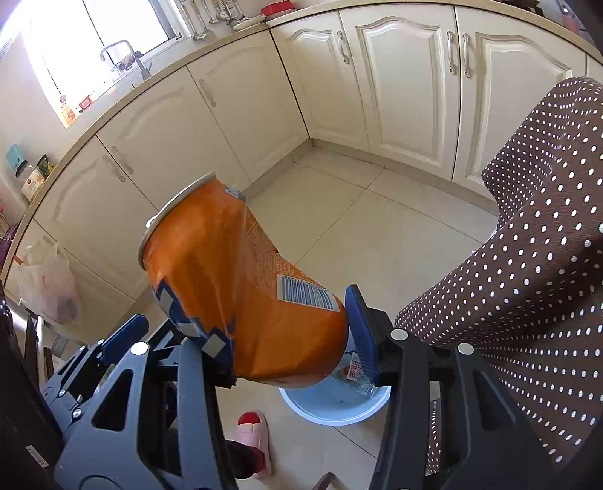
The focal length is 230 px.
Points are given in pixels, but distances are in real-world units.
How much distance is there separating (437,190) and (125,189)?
1.320 metres

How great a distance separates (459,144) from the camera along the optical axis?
651 millimetres

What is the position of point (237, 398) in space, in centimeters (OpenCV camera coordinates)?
(-22.9, 58.0, 63.1)

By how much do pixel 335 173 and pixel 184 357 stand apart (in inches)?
46.14

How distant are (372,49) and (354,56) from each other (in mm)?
92

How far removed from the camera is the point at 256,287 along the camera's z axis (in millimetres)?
85

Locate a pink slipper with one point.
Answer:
(252, 433)

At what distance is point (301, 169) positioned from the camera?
126.8 centimetres

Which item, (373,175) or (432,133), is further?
(373,175)

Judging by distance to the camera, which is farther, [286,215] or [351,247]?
[286,215]

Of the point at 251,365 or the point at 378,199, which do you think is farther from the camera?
the point at 378,199

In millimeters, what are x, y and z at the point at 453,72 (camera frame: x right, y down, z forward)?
(454, -479, 464)

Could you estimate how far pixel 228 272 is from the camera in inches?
2.92

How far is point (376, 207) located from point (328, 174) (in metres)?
0.343

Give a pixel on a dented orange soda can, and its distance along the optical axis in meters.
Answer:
[241, 286], 0.078 meters

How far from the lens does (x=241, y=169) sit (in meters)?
1.089

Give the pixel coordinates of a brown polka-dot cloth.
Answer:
(528, 264)

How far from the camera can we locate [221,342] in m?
0.066

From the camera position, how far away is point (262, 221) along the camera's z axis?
1.111 m

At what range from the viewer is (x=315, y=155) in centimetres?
131.4
